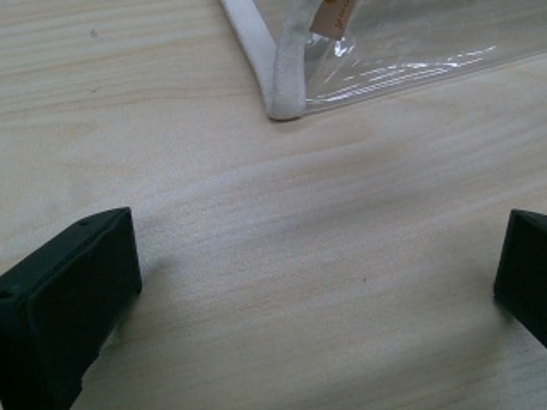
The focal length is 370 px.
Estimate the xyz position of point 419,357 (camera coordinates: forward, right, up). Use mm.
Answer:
(91, 37, -38)

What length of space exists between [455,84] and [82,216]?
130 millimetres

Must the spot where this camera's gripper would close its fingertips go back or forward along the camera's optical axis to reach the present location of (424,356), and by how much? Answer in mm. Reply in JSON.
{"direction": "back", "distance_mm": 22}

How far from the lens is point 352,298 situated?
98 mm

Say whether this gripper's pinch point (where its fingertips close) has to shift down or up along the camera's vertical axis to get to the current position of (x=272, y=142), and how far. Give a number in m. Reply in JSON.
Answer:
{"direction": "up", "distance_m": 0.028}

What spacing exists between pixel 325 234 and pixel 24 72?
123mm

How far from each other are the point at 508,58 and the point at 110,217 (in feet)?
0.470

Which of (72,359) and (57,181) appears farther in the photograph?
(57,181)

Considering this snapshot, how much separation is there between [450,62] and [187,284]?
11.9 centimetres

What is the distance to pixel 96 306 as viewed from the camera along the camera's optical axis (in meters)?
0.071

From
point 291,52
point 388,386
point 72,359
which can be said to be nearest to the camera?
point 72,359

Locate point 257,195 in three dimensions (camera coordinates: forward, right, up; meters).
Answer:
(0.112, -0.005, 0.003)

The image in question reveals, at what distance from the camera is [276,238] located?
0.106 meters

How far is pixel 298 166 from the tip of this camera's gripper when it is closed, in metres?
0.020

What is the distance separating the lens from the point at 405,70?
0.131 meters

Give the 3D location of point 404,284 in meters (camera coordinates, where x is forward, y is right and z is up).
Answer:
(0.099, 0.035, -0.022)

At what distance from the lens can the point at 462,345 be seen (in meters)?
0.092

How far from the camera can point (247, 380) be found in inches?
3.56

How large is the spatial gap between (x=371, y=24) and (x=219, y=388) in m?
0.135

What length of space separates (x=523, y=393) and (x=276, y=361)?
60mm

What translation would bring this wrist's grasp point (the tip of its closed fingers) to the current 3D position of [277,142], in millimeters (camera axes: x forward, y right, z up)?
(7, -11, 28)

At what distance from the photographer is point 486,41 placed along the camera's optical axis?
13.6cm

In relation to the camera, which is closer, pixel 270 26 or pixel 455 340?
pixel 455 340

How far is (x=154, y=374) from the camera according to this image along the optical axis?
9.2 centimetres

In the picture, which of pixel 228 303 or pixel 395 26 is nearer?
pixel 228 303

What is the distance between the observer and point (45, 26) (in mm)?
145

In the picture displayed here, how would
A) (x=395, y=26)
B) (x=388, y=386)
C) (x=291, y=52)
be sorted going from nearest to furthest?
(x=388, y=386) < (x=291, y=52) < (x=395, y=26)
